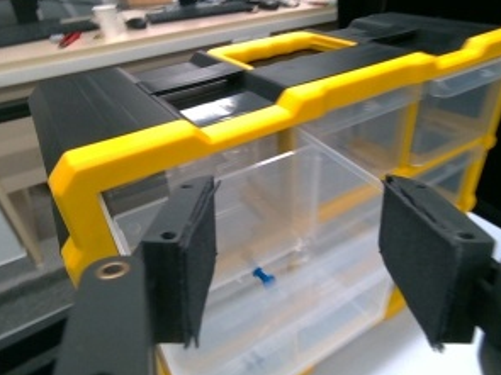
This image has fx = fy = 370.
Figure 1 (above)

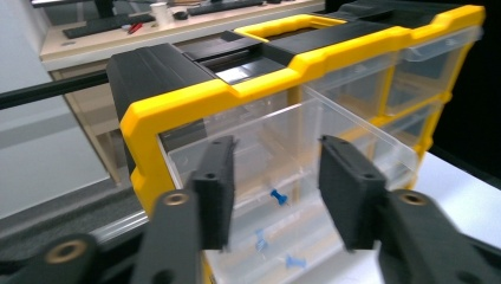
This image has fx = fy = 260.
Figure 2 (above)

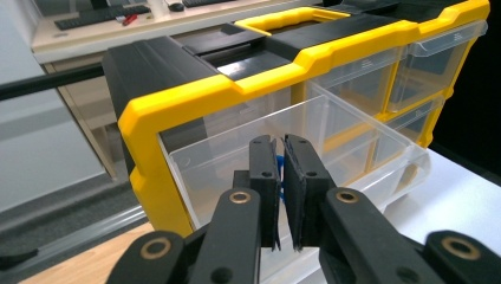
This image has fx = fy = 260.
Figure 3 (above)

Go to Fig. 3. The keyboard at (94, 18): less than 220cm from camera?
Yes
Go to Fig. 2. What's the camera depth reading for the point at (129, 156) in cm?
18.9cm
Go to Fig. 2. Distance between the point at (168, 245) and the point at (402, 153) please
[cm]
12.1cm
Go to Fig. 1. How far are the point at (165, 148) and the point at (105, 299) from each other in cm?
12.6cm
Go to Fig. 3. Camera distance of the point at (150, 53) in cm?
21.6cm
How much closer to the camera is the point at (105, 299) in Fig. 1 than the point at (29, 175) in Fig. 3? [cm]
115.9cm
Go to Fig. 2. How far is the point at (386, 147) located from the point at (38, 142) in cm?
146.0cm
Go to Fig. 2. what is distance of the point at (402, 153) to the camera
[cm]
12.9cm
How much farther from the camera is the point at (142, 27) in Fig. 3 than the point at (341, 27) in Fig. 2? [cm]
86.0cm
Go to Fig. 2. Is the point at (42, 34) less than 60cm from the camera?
No
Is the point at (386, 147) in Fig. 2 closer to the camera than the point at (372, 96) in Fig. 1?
Yes
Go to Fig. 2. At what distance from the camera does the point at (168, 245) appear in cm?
5.6cm
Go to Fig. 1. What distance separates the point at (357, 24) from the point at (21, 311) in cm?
140.1cm
